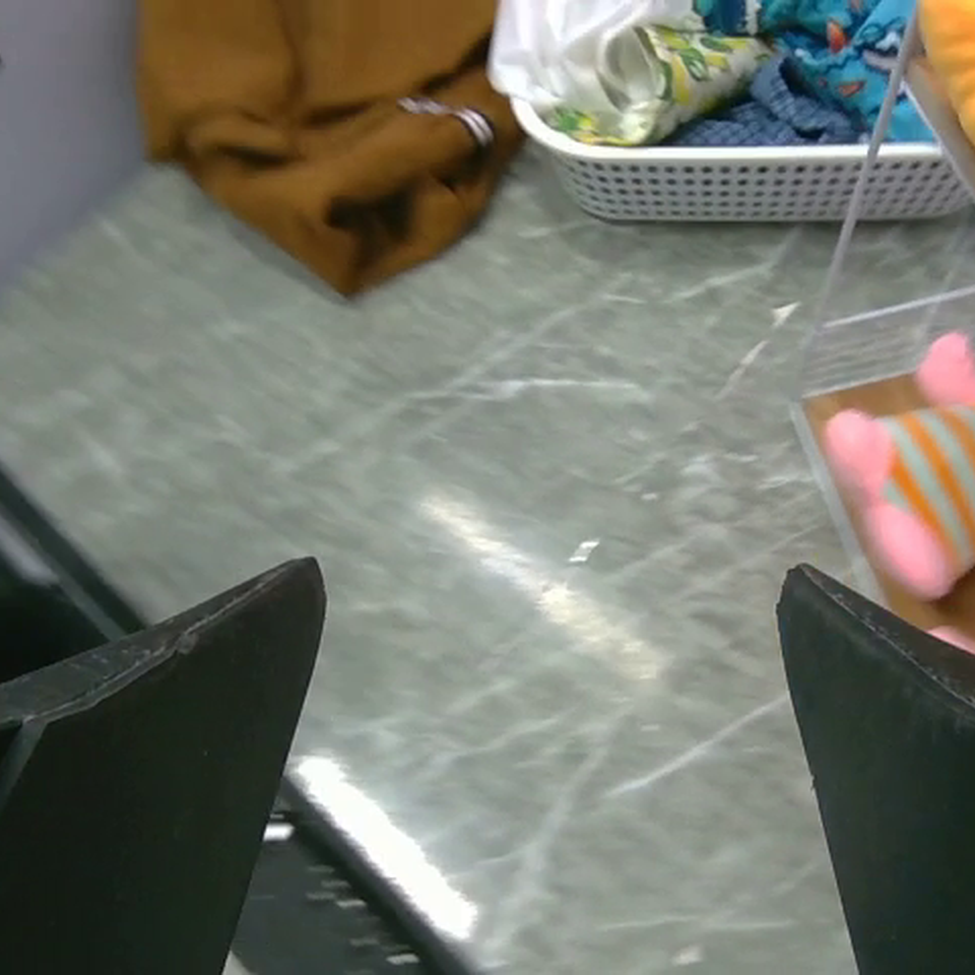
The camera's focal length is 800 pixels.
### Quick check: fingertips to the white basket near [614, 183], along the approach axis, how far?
0.412 meters

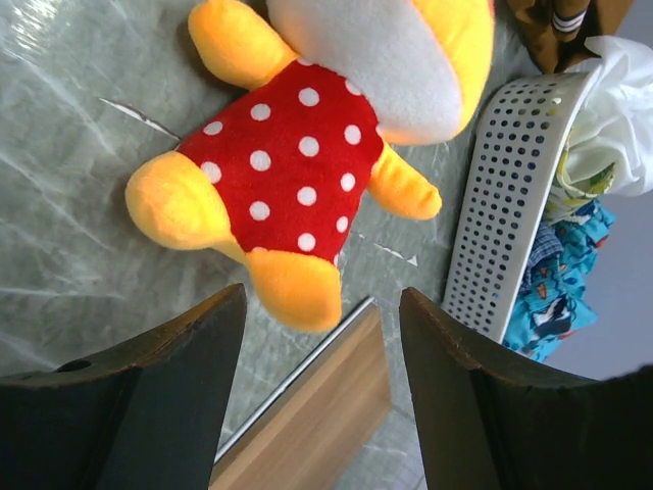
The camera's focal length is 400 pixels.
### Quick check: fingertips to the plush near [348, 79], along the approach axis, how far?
0.075 meters

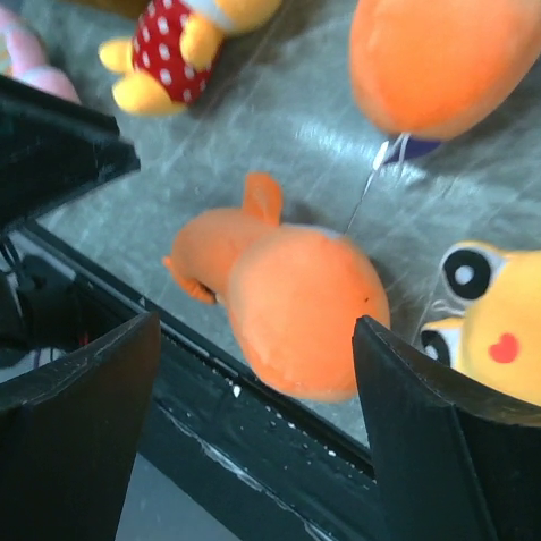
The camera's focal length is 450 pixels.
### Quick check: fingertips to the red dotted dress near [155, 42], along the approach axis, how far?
0.288 meters

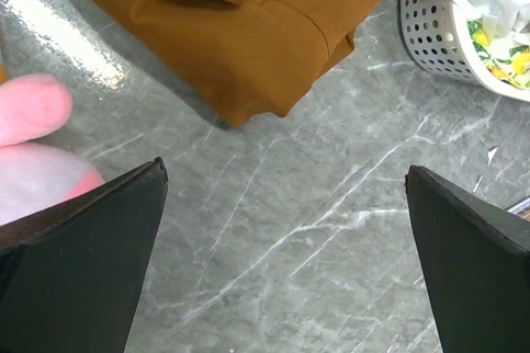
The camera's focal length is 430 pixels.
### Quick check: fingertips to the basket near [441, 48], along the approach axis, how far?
0.187 meters

